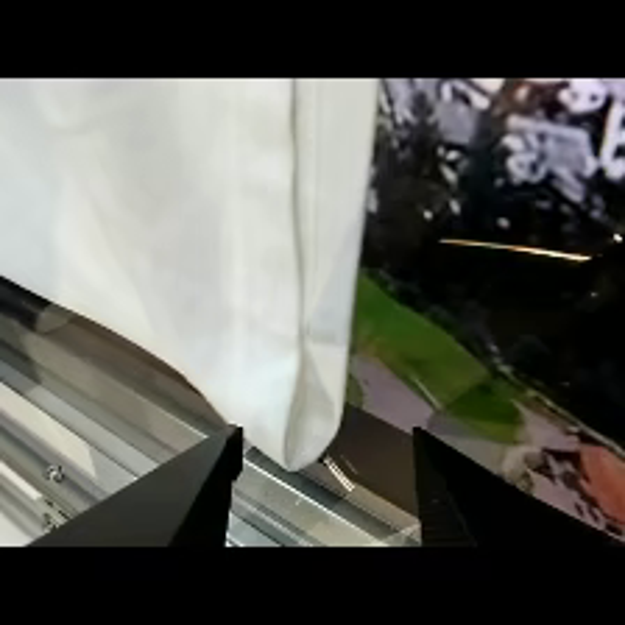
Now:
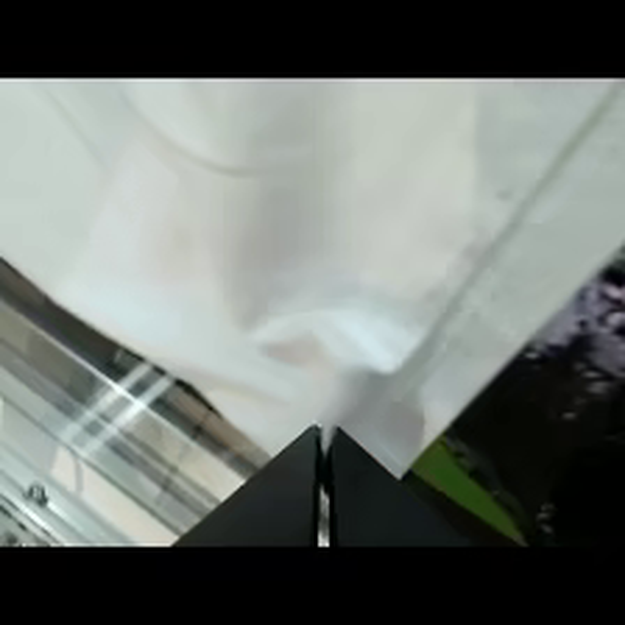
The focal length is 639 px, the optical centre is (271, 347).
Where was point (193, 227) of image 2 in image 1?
[116, 190]
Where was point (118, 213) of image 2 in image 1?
[69, 202]
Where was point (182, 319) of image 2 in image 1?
[143, 292]
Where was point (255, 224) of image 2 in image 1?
[150, 165]
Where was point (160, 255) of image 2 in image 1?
[108, 232]
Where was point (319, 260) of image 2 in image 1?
[206, 182]
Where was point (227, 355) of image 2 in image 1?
[183, 317]
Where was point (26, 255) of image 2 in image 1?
[32, 274]
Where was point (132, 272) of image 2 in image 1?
[98, 258]
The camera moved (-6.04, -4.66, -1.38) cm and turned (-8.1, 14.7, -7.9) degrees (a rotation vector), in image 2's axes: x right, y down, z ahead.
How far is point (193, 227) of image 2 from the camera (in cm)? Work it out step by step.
Same point in image 1: (116, 190)
Lens distortion: small
Corrected for the turn = (116, 190) rotated by (8.1, -14.7, 7.9) degrees = (-52, 32)
Disparity in x = -52 - 193 = -245 px
Pixels from centre = -52 - 271 = -323 px
Depth = (focal length * move right - pixels from centre * move ahead) / disparity = (639 * (-6.04) - (-323) * (-1.38)) / (-245) = (-3859.56 - 445.74) / (-245) = -4305.3 / (-245) = 17.6 cm
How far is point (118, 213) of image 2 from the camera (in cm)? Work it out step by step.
Same point in image 1: (69, 202)
Lens distortion: small
Corrected for the turn = (69, 202) rotated by (8.1, -14.7, 7.9) degrees = (-114, 33)
Disparity in x = -114 - 118 = -232 px
Pixels from centre = -114 - 271 = -385 px
Depth = (focal length * move right - pixels from centre * move ahead) / disparity = (639 * (-6.04) - (-385) * (-1.38)) / (-232) = (-3859.56 - 531.3) / (-232) = -4390.86 / (-232) = 18.9 cm
